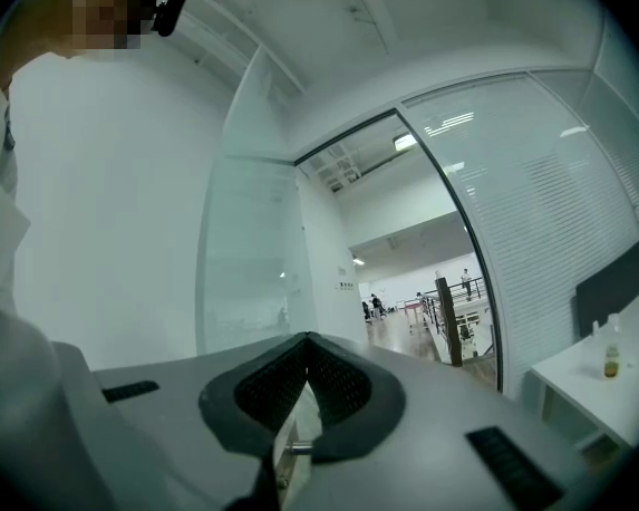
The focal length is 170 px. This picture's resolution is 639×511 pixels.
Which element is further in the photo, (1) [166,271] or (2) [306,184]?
(2) [306,184]

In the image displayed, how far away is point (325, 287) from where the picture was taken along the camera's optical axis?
1.892 metres

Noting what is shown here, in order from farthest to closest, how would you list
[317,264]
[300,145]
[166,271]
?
[317,264]
[300,145]
[166,271]

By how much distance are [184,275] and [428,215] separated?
9.909ft

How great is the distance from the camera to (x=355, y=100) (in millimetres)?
1068

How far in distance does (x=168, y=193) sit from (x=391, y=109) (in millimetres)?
1491

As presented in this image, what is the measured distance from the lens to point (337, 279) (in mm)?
2260

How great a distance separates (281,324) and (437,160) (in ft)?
4.410

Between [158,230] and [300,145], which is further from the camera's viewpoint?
[300,145]

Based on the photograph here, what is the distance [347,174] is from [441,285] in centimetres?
237.9

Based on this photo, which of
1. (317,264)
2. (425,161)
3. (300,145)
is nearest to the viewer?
(300,145)

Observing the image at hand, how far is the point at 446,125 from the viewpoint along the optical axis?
715mm

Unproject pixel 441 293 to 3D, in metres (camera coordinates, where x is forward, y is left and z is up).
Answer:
(2.085, -1.709, -0.550)

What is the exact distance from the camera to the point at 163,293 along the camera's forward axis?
0.557 m

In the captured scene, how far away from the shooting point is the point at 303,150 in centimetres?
123.6

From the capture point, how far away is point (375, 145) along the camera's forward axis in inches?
94.56

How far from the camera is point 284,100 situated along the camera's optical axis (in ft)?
4.706

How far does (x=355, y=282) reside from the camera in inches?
113.33

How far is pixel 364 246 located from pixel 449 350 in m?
2.148

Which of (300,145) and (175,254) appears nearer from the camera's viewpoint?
(175,254)

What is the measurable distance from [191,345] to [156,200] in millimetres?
718

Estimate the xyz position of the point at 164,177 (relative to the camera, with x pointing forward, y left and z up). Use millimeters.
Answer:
(641, 824, 409)

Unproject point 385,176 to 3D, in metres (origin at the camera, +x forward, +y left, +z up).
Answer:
(2.813, -1.220, 1.428)
